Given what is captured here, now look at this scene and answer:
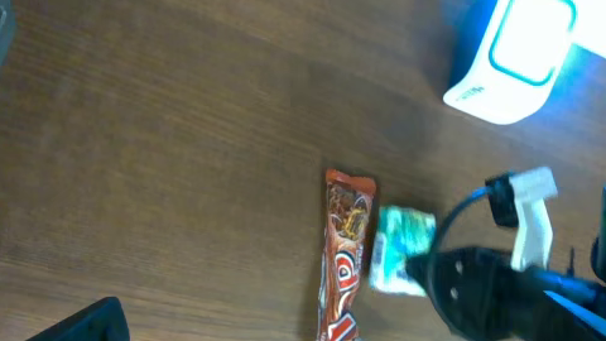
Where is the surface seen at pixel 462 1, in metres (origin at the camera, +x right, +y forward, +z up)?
(0.182, 0.453, 0.192)

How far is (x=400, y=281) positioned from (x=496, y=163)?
182 mm

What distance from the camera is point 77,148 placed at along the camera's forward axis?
1.148 ft

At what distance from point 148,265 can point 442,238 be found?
276 millimetres

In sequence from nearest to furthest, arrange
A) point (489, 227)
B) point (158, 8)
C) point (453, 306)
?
point (453, 306) → point (158, 8) → point (489, 227)

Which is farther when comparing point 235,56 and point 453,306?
point 235,56

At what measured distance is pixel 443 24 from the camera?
17.50 inches

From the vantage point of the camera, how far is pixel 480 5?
422 mm

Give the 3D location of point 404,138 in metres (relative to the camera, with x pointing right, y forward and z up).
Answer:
(0.106, 0.419, 0.033)

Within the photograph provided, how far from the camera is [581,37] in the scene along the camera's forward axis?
18.73 inches

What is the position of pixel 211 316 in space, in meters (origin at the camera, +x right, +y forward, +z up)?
(-0.078, 0.359, -0.126)

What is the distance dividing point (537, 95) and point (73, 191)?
16.86 inches

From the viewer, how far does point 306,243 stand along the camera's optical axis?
1.262 ft

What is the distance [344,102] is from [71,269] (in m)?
0.278

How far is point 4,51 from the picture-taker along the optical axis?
33.9 centimetres

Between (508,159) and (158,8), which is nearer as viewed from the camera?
(158,8)

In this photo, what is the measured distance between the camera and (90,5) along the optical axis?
1.194 ft

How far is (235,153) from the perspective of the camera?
14.90 inches

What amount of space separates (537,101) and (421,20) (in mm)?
148

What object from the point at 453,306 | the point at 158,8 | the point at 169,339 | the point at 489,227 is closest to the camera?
the point at 453,306

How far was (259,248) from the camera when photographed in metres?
0.374

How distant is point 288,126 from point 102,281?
205 millimetres

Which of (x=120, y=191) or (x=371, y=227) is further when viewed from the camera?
(x=371, y=227)
